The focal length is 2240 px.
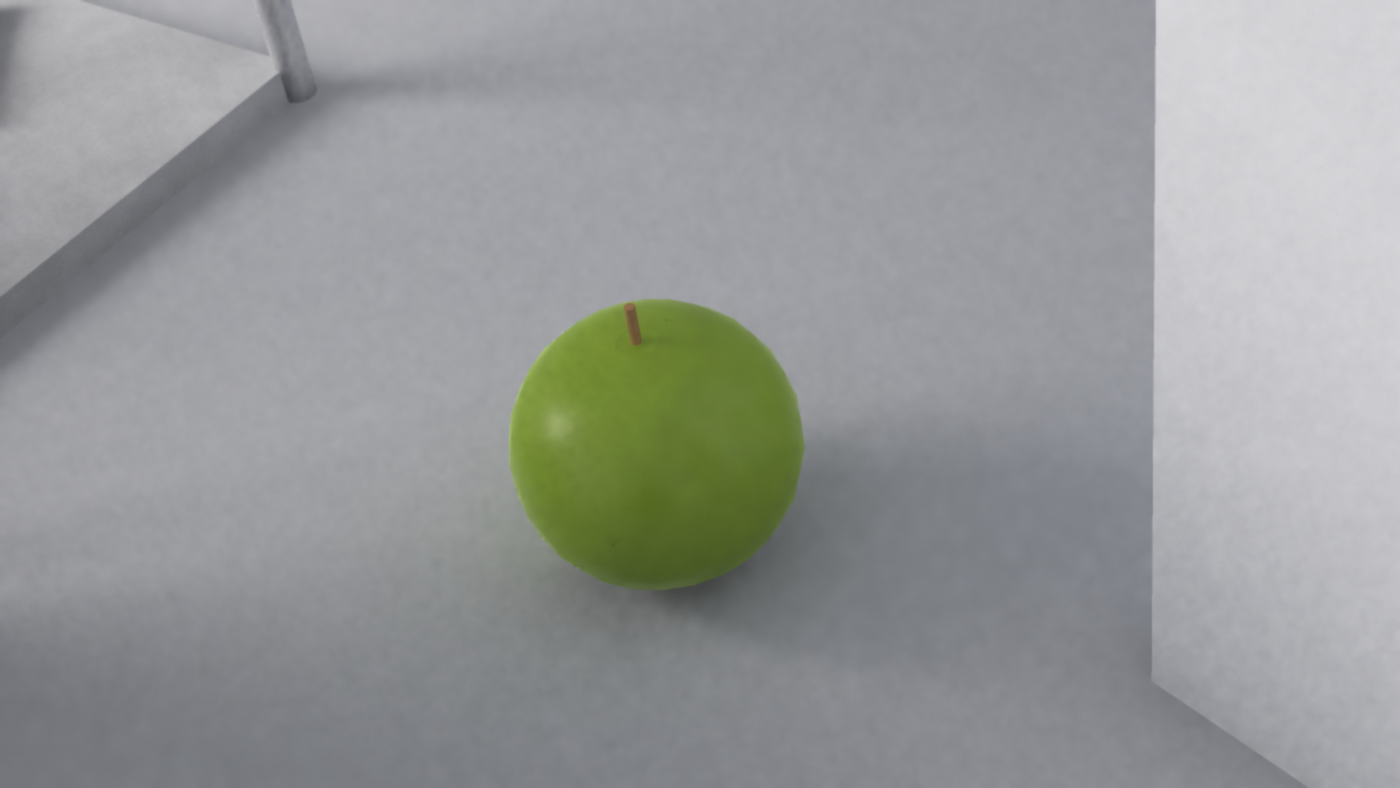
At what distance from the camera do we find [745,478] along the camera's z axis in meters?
0.487

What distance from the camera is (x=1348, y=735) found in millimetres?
437

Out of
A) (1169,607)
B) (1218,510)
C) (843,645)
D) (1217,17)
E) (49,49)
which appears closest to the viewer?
(1217,17)

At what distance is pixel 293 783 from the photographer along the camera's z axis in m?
0.493

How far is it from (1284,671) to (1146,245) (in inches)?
6.94

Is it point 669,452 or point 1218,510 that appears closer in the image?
point 1218,510

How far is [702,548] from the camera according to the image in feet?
1.608

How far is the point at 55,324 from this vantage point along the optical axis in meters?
0.627

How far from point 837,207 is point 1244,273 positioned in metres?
0.241

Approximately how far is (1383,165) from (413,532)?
27.4cm

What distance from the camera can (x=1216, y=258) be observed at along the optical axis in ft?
1.285

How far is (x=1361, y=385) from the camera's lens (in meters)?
0.380

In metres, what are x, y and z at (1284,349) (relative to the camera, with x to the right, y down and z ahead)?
(0.102, -0.008, 0.390)

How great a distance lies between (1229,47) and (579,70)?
1.154ft

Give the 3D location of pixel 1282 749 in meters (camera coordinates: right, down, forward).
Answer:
(0.119, 0.072, 0.457)

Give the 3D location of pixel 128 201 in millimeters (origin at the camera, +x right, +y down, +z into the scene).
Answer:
(-166, -56, 652)

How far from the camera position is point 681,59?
686 millimetres

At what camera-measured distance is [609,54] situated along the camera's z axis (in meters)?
0.693

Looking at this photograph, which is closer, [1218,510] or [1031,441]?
[1218,510]

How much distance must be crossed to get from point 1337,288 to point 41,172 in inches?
16.64

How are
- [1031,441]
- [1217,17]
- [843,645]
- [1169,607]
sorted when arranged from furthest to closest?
1. [1031,441]
2. [843,645]
3. [1169,607]
4. [1217,17]

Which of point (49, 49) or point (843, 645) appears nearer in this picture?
point (843, 645)

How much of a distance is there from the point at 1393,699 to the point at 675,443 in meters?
0.155
